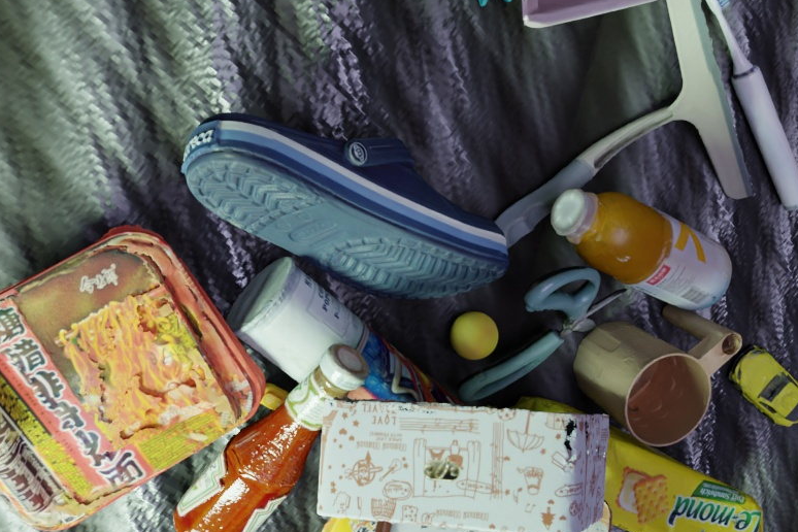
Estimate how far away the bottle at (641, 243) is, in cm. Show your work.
Edge pixels: (553, 204), (728, 287)
Real span across the line of sight ≈ 16.1 cm
Apparent span = √((728 - 553)² + (287 - 204)²) = 194 px
Focal length ≈ 950 px
Depth = focal length × real span / apparent span = 950 × 16.1 / 194 = 78.8 cm
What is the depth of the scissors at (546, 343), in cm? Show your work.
Edge pixels: (457, 393), (598, 273)
Real span across the line of sight ≈ 15.3 cm
Apparent span = √((598 - 457)² + (393 - 273)²) = 185 px
Depth = focal length × real span / apparent span = 950 × 15.3 / 185 = 78.6 cm
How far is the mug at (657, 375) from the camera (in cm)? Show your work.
Edge pixels: (579, 344), (706, 412)
Real span across the line of sight ≈ 12.7 cm
Apparent span = √((706 - 579)² + (412 - 344)²) = 144 px
Depth = focal length × real span / apparent span = 950 × 12.7 / 144 = 83.8 cm
